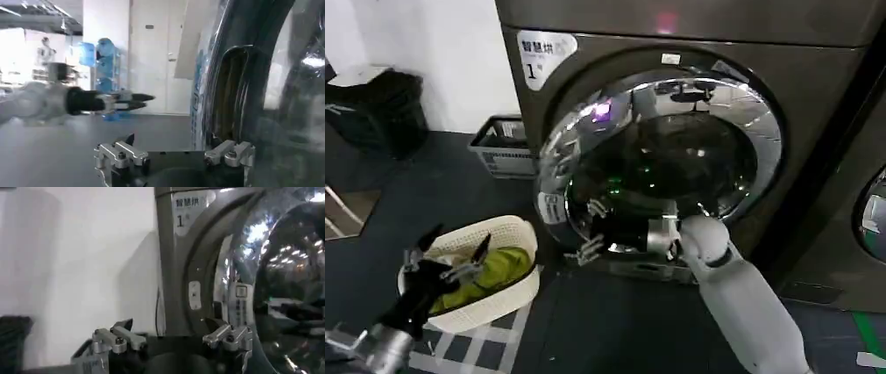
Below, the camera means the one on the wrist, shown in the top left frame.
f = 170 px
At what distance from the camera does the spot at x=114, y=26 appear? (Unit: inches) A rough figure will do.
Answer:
Approximately 161 inches.
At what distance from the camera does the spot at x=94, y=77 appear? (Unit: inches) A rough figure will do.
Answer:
Approximately 142 inches.
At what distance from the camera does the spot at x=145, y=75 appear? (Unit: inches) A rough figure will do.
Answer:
Approximately 161 inches.
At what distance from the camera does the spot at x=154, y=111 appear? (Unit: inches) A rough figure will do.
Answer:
Approximately 161 inches.
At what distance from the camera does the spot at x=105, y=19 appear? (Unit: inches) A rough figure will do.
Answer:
Approximately 162 inches.
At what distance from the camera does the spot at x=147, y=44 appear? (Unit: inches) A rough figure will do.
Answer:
Approximately 160 inches.
